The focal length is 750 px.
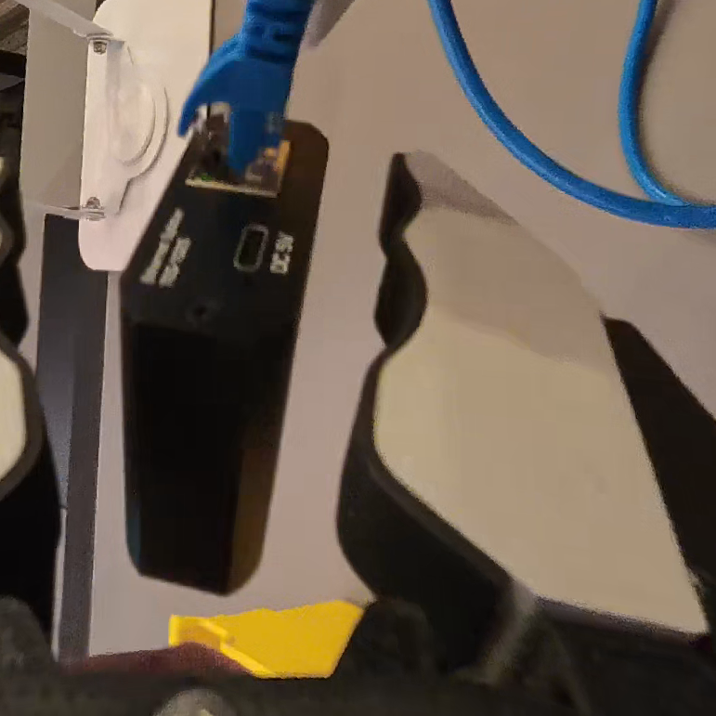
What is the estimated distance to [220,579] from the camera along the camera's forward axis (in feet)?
0.370

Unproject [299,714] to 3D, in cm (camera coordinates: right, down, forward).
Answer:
(-0.5, 2.3, 5.6)

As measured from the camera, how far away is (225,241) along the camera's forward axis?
92 millimetres

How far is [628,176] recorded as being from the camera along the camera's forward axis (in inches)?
12.53

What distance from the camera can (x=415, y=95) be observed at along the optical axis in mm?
378

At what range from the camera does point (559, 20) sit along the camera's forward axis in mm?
328

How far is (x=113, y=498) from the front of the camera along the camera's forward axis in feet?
1.885

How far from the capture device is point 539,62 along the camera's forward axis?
1.103 feet

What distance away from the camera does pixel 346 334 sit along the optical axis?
41.7cm

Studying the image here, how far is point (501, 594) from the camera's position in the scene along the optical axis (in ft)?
0.229
